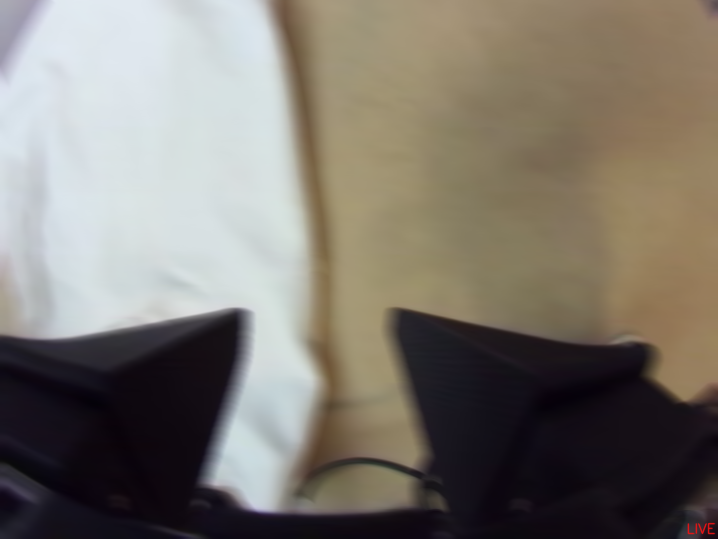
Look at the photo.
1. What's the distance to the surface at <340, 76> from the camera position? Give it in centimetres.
~17.5cm
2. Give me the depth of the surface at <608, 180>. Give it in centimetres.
~15.2cm
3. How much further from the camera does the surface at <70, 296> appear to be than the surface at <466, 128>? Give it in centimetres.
~12.2cm
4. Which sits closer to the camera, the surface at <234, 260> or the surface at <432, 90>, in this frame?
the surface at <432, 90>
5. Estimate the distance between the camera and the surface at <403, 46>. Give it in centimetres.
~16.2cm
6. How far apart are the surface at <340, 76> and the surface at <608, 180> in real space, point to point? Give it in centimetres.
~16.8cm
